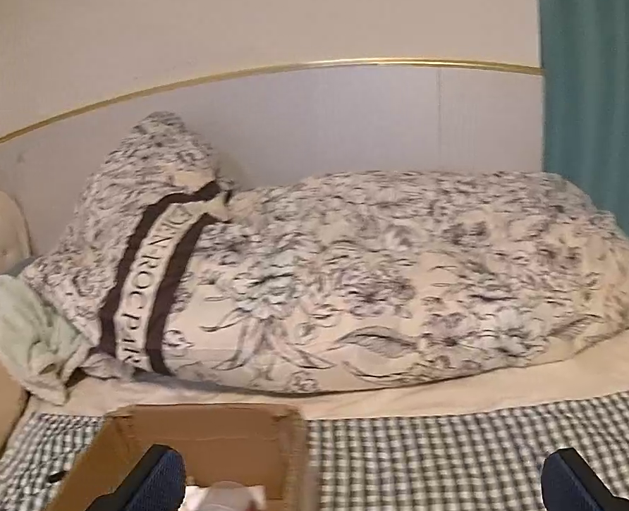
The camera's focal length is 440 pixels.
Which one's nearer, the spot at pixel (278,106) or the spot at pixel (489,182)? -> the spot at pixel (489,182)
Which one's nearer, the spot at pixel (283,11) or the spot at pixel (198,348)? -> the spot at pixel (198,348)
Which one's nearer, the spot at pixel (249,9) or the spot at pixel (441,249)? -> the spot at pixel (441,249)
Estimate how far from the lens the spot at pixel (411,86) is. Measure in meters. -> 1.23 m
